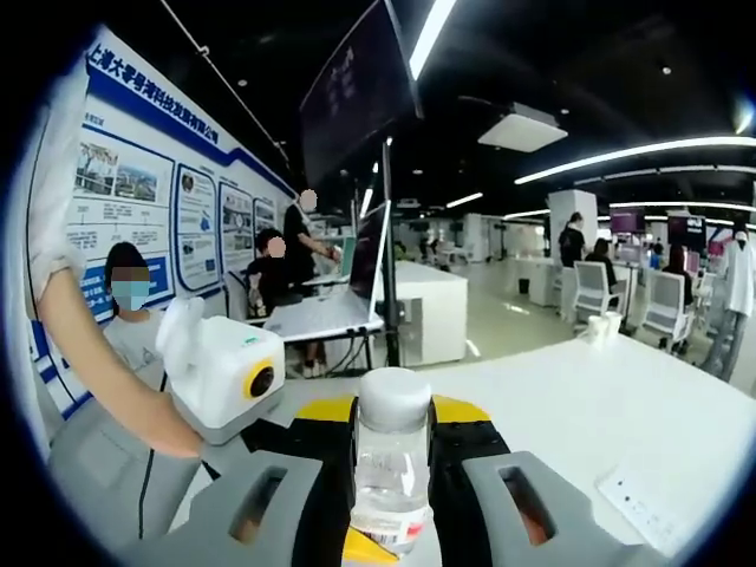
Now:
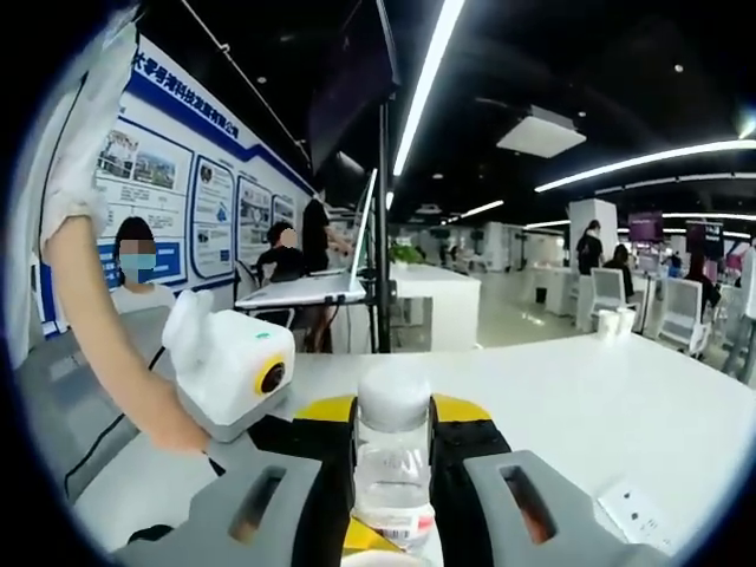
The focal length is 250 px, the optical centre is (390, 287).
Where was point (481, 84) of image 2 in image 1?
[465, 81]
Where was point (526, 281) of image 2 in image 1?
[508, 273]
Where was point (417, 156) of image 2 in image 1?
[398, 153]
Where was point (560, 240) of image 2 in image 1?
[540, 229]
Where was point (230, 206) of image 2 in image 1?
[213, 213]
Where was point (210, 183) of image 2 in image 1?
[192, 192]
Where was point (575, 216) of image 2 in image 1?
[555, 206]
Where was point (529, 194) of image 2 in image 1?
[509, 186]
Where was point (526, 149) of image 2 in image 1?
[507, 144]
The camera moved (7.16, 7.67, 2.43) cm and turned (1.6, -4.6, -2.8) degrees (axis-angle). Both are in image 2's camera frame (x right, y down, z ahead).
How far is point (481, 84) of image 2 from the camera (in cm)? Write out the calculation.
Match in image 1: (465, 81)
Lens distortion: too large to triangulate
Depth by eye ≈ 180.2 cm
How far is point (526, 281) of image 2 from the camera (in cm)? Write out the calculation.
Match in image 1: (508, 273)
Lens distortion: too large to triangulate
Depth by eye ≈ 439.5 cm
